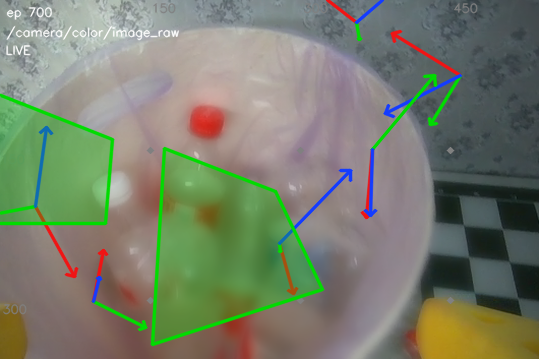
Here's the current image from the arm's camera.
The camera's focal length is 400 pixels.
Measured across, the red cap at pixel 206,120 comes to 3.0 centimeters.
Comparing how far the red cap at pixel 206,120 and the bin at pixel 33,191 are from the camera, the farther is the red cap.
